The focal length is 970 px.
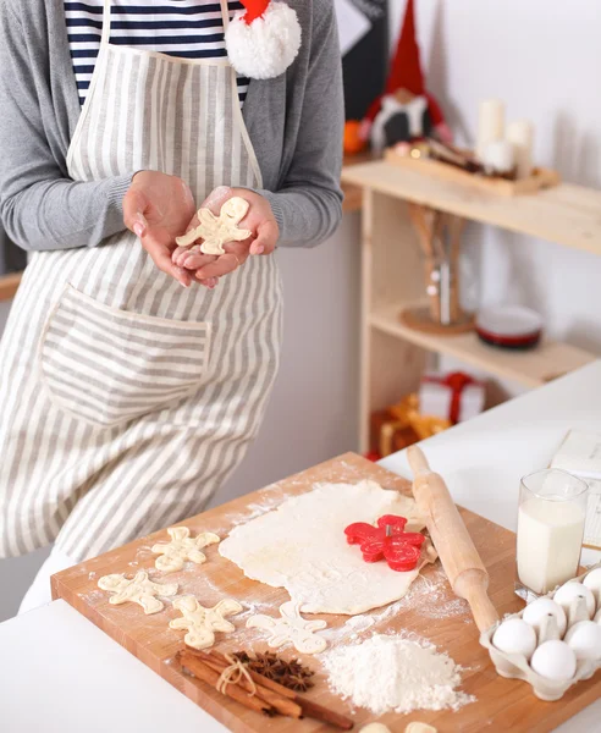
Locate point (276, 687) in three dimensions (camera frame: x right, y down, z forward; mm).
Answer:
(-22, 290, 877)

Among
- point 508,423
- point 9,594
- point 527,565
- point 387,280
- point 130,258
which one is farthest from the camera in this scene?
point 387,280

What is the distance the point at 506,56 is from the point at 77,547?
59.8 inches

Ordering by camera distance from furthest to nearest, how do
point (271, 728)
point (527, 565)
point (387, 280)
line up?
point (387, 280), point (527, 565), point (271, 728)

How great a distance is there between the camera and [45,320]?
1.26m

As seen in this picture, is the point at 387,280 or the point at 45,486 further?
the point at 387,280

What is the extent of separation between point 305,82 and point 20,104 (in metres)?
0.37

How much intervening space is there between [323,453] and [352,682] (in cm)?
177

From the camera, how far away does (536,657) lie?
879 millimetres

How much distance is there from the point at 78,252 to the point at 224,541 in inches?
17.0

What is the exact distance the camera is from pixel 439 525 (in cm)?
108

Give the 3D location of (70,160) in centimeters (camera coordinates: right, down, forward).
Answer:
(-29, -26, 124)

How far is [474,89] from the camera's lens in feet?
7.56

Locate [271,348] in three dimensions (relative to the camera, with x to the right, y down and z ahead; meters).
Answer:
(-0.04, -0.03, 1.37)

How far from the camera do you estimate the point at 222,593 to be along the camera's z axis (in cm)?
103

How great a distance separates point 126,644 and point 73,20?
0.73m

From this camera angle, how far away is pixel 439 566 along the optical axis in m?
1.08

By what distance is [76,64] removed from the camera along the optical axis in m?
1.19

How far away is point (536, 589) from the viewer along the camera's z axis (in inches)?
40.1

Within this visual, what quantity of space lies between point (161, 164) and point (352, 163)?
1275mm

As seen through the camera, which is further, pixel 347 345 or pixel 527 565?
pixel 347 345

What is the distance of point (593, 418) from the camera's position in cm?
146

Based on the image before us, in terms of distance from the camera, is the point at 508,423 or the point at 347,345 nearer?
the point at 508,423
